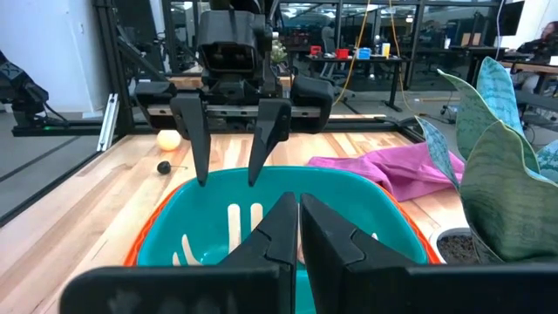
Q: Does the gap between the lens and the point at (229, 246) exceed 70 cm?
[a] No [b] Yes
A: a
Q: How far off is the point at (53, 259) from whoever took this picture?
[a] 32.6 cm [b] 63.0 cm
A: a
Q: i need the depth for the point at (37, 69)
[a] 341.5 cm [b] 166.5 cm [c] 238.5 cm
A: a
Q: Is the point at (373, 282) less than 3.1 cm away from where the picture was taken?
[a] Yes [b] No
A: b
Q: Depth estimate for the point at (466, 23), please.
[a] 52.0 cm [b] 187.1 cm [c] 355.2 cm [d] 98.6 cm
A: c
